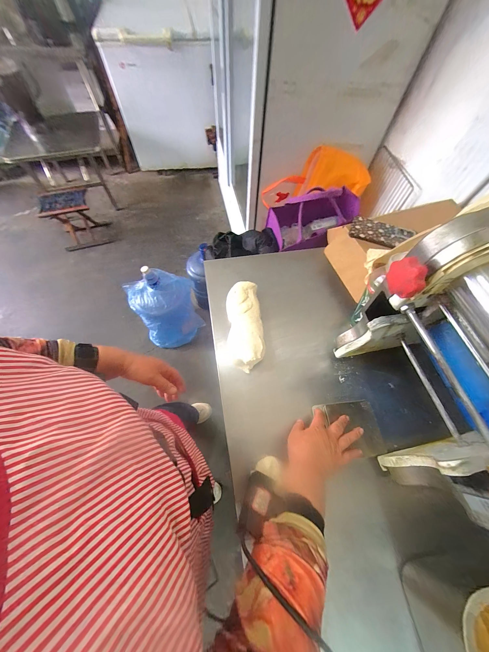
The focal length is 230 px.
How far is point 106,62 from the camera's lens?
52.34 inches

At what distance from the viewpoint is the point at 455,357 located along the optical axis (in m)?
0.380

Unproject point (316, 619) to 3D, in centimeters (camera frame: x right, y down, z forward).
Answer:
(6.9, 28.2, 21.6)

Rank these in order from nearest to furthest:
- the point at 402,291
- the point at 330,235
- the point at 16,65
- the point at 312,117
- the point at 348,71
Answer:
the point at 402,291
the point at 330,235
the point at 348,71
the point at 312,117
the point at 16,65

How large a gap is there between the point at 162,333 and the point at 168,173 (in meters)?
1.713

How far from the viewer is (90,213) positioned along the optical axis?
5.943 feet

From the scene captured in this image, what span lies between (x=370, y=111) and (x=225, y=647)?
1.403 m

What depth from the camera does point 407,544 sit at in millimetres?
399

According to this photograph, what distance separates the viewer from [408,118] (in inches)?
33.87

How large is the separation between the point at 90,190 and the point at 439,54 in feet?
6.780

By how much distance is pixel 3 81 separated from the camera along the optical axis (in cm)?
128.3

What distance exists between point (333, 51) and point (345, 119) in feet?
0.740

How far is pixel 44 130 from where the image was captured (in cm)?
158.7

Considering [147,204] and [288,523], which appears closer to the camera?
[288,523]

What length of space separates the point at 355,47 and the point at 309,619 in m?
1.295

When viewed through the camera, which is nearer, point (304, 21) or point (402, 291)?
point (402, 291)

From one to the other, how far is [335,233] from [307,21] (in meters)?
0.584

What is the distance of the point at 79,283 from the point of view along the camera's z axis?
1.569 m

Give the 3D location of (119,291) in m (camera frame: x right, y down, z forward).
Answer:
(-0.853, -0.236, 1.532)

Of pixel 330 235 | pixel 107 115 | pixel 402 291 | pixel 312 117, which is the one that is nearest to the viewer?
pixel 402 291

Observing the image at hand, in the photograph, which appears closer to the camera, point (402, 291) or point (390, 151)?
point (402, 291)

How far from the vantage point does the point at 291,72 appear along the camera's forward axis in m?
0.727

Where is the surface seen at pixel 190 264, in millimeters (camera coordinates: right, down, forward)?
(-297, -340, 1241)
